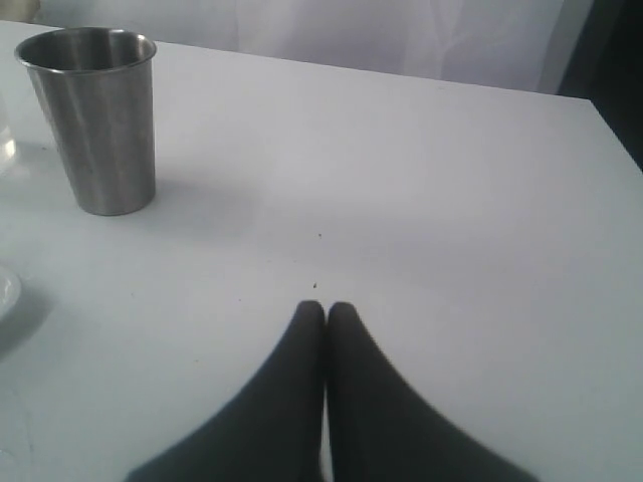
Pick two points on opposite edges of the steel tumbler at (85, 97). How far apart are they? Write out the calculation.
True span ≈ 13.9 cm
Edges: (85, 27), (85, 211)
Apparent span = 211 - 27 = 184 px
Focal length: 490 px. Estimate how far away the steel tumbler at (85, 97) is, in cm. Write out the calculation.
Distance = focal length × true span / apparent span = 490 × 13.9 / 184 = 37.0 cm
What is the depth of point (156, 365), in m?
0.292
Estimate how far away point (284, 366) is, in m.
0.086
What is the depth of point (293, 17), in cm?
73.5
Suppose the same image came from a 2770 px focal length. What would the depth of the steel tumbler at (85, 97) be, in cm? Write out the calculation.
Distance = focal length × true span / apparent span = 2770 × 13.9 / 184 = 209.3 cm
